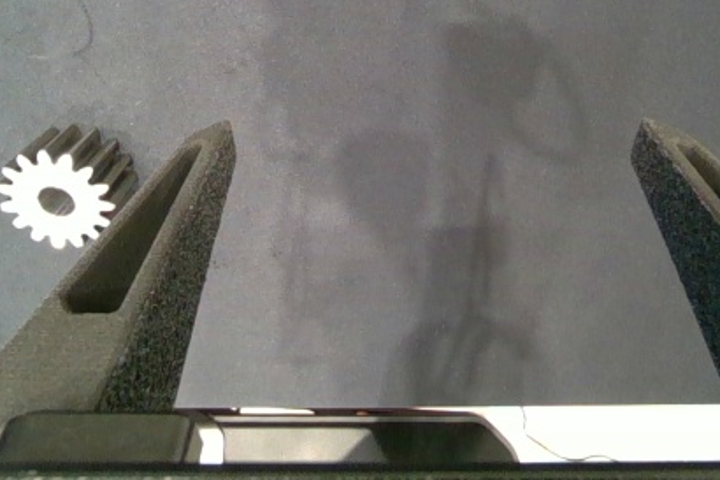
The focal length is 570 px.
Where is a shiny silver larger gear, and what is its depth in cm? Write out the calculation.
Position in the image: (67, 183)
Edge pixels: (24, 227), (111, 140)
Span in pixels = √((111 - 24)² + (227 - 140)²) = 123 px
True span ≈ 5.4 cm
Depth = focal length × true span / span in pixels = 570 × 5.4 / 123 = 25.0 cm
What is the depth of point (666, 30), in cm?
25.8
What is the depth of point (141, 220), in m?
0.094
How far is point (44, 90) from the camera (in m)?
0.259
